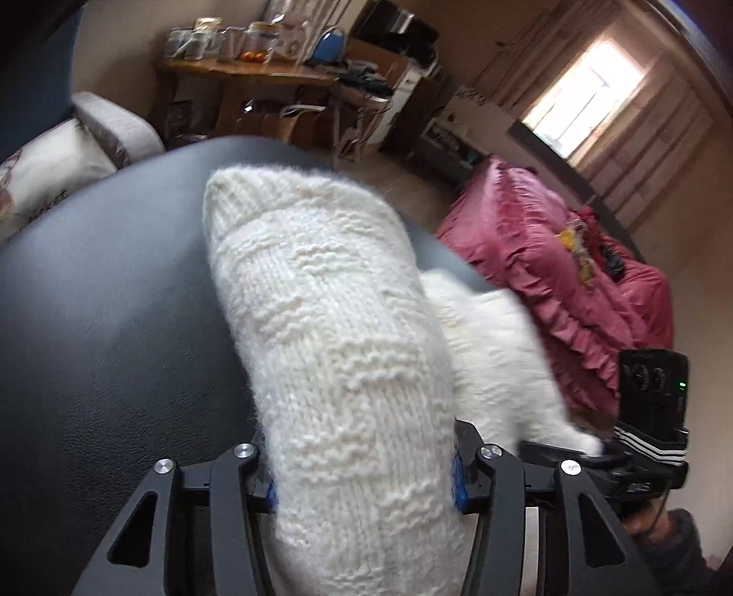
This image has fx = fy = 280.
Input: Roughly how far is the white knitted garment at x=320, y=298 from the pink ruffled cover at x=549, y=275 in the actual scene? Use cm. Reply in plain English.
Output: The distance is about 76.2 cm.
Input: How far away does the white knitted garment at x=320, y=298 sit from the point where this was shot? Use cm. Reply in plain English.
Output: Approximately 8.8 cm.
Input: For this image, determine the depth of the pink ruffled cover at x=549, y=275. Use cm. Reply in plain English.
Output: That's 64.0 cm.
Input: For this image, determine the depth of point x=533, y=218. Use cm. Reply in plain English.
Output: 87.0 cm or so.
